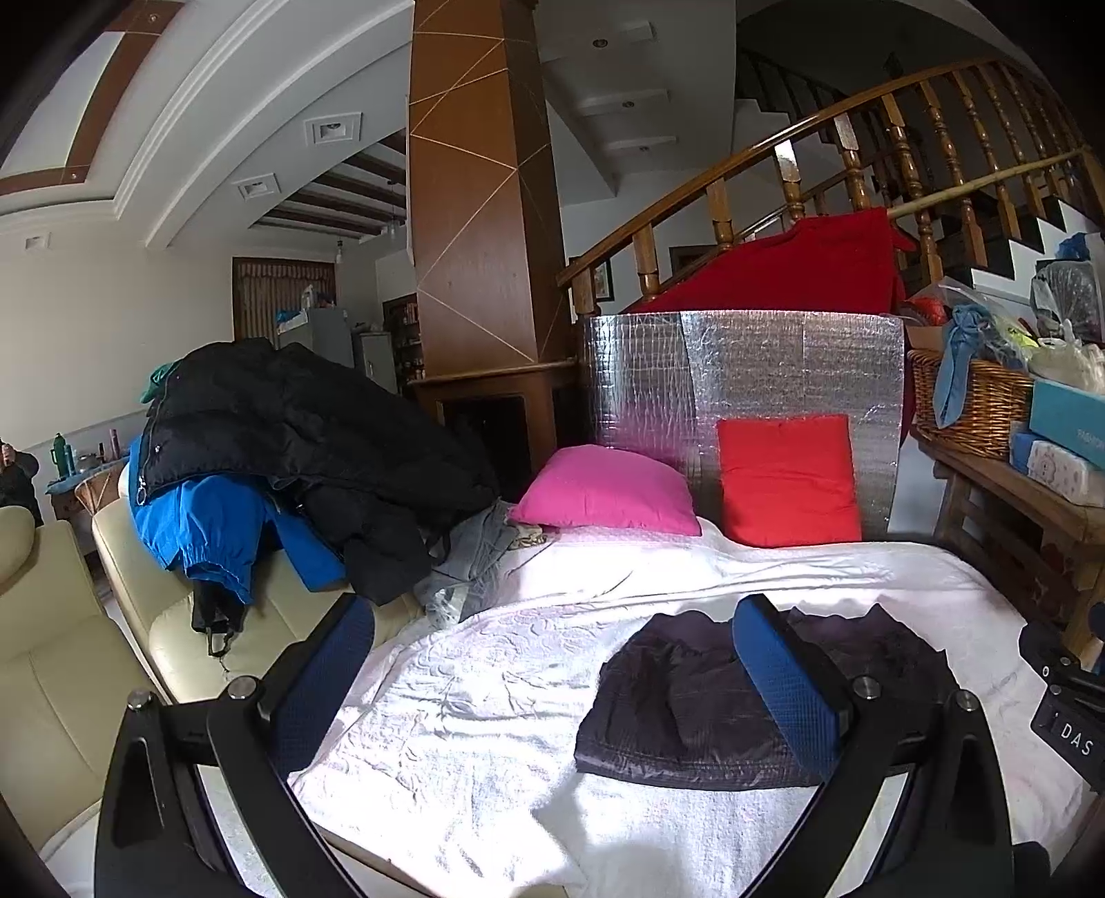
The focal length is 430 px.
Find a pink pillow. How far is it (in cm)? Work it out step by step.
Location: (588, 484)
Opposite edges: (533, 482), (689, 493)
Span in pixels = √((689 - 533)² + (493 - 482)²) = 156 px
True span ≈ 35.9 cm
Depth = focal length · true span / span in pixels = 430 · 35.9 / 156 = 99.0 cm
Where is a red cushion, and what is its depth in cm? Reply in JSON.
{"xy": [788, 481], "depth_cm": 102.5}
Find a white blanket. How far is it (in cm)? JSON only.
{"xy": [443, 765], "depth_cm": 45.5}
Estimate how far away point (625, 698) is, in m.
0.476
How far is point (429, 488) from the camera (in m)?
0.808
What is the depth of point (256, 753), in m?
0.052
